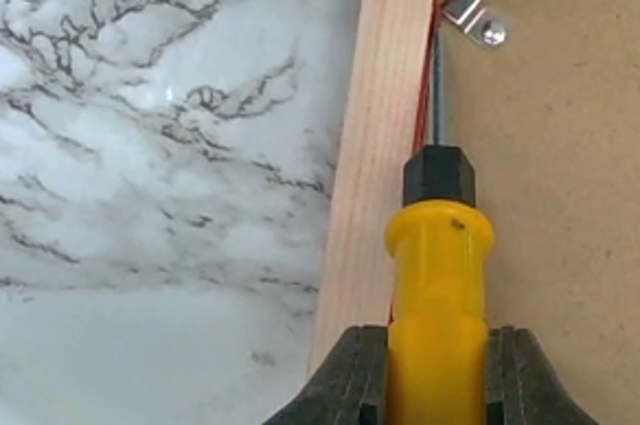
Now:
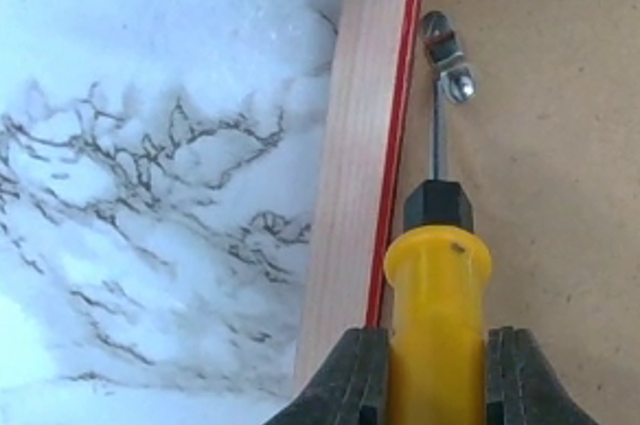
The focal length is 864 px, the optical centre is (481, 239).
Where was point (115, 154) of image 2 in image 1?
[30, 38]
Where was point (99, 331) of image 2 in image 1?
[15, 232]
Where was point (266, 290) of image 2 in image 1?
[204, 170]
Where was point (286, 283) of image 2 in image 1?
[226, 161]
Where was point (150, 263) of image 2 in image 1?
[72, 152]
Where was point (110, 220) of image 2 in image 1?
[26, 109]
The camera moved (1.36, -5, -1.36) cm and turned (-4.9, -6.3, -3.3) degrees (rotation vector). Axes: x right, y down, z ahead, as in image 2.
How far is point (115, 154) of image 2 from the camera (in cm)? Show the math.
Same point in image 1: (30, 38)
Lens distortion: small
Without the rotation = (30, 38) rotated by (4.9, 6.3, 3.3) degrees = (149, -52)
Shift in y = -52 − 154 = -206 px
Pixels from centre = -52 − 239 = -291 px
Depth = (focal length × move down − pixels from centre × move ahead) / shift = (864 × (-5) − (-291) × (-1.36)) / (-206) = (-4320 − 395.76) / (-206) = -4715.76 / (-206) = 22.9 cm
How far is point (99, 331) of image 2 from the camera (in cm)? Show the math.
Same point in image 1: (15, 232)
Lens distortion: small
Without the rotation = (15, 232) rotated by (4.9, 6.3, 3.3) degrees = (132, 137)
Shift in y = 137 − 331 = -194 px
Pixels from centre = 137 − 239 = -102 px
Depth = (focal length × move down − pixels from centre × move ahead) / shift = (864 × (-5) − (-102) × (-1.36)) / (-194) = (-4320 − 138.72) / (-194) = -4458.72 / (-194) = 23.0 cm
